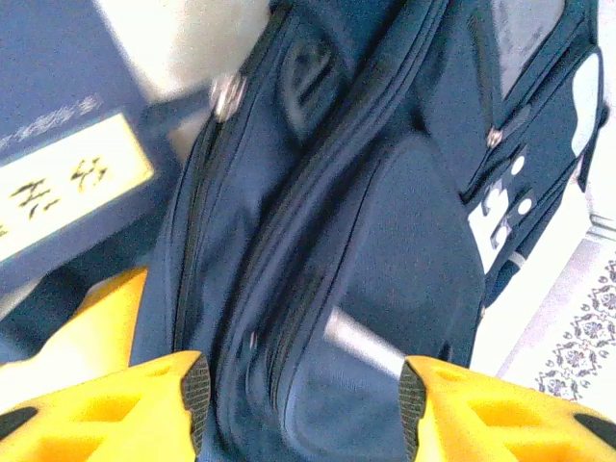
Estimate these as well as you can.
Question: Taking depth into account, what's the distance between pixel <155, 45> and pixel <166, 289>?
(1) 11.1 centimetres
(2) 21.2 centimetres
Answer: 1

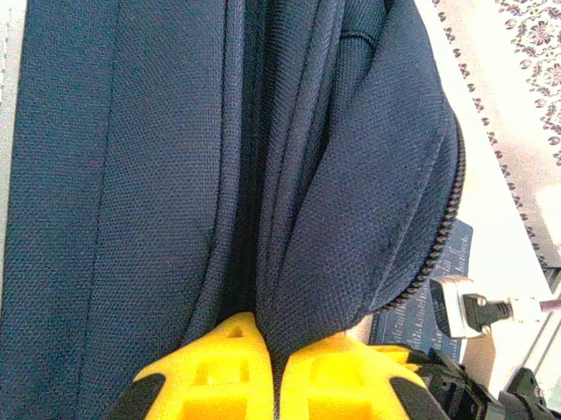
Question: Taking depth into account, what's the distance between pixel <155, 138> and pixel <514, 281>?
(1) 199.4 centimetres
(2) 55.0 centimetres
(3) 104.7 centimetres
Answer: 2

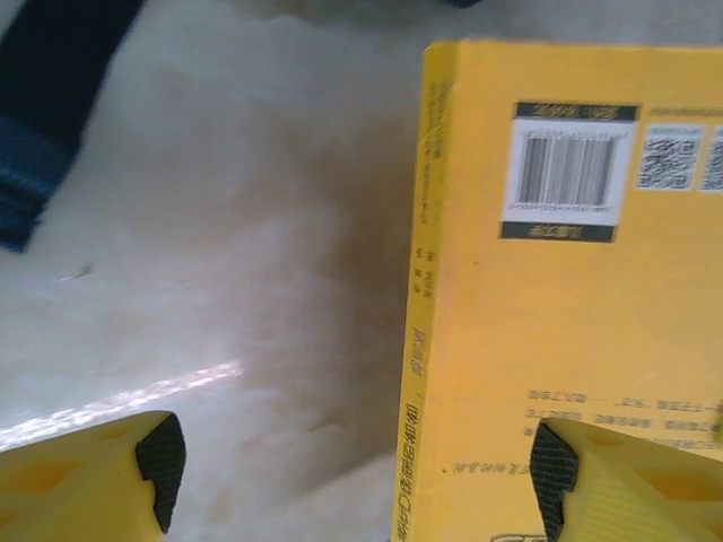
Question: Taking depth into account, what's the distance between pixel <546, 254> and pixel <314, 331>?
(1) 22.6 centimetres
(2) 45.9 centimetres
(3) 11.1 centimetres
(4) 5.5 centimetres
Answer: 3

